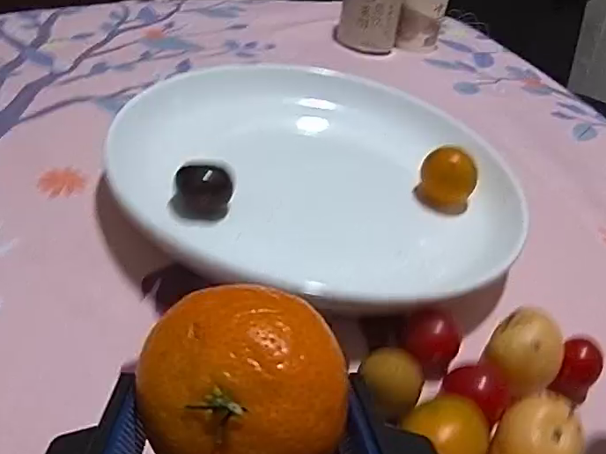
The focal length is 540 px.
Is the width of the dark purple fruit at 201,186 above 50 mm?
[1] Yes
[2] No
2
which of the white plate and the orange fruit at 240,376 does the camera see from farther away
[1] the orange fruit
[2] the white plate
2
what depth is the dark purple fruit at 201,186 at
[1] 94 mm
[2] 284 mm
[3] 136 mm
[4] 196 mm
2
